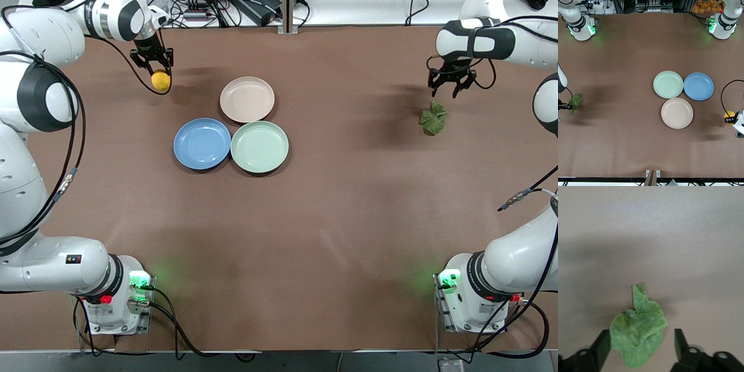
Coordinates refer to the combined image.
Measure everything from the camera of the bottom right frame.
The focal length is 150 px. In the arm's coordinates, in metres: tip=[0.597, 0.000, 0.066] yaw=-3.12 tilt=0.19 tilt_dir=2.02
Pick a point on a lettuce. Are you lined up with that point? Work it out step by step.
Lettuce: at (638, 334)
Going straight down, the gripper lands at: (641, 307)
Offset right in the picture ~ -0.006 m
Offset up in the picture ~ -0.037 m
Picture right, in the arm's axes = (cos(yaw), sin(yaw)) = (cos(-3.12), sin(-3.12)) = (-1.000, -0.022)
Picture up, in the arm's axes = (-sin(yaw), cos(yaw)) = (0.022, -1.000)
Move = offset right * picture right + offset up * picture up = -0.006 * (-1.000, -0.022) + (-0.037) * (0.022, -1.000) = (0.005, 0.037) m
Goal = tip + move = (0.597, 0.000) + (0.005, 0.037) = (0.602, 0.037) m
Length of the move = sqrt(0.005**2 + 0.037**2) = 0.037 m
Lined up (within 0.02 m)? 0.037 >= 0.02, so no
